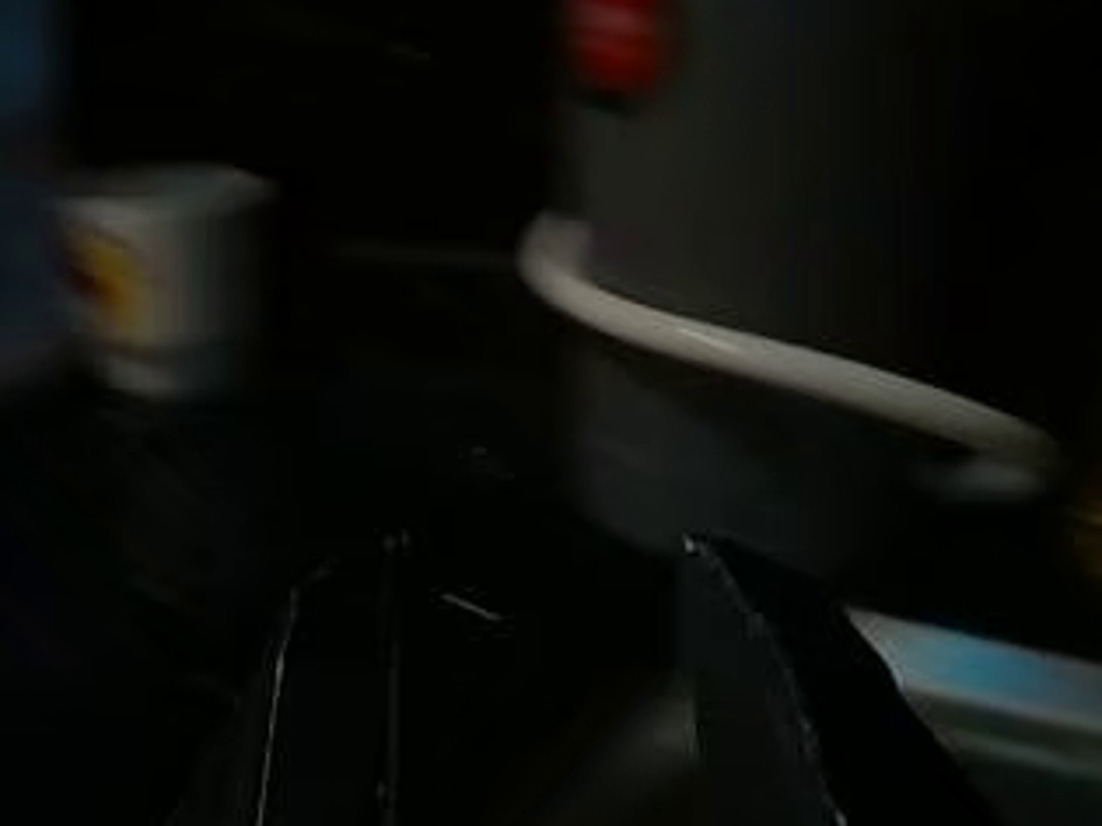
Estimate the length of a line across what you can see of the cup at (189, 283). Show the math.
Actual size ~ 7.2 cm
Opposite edges: (78, 283), (260, 283)
Size in the image = 260 - 78 = 182 px
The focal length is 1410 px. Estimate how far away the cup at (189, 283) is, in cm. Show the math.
Distance from the camera = focal length * actual size / size in the image = 1410 * 7.2 / 182 = 55.8 cm
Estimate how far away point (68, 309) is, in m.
0.578
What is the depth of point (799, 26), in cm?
36.0
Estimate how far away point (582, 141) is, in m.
0.408
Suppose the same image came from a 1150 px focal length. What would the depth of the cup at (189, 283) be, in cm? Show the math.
Distance from the camera = focal length * actual size / size in the image = 1150 * 7.2 / 182 = 45.5 cm
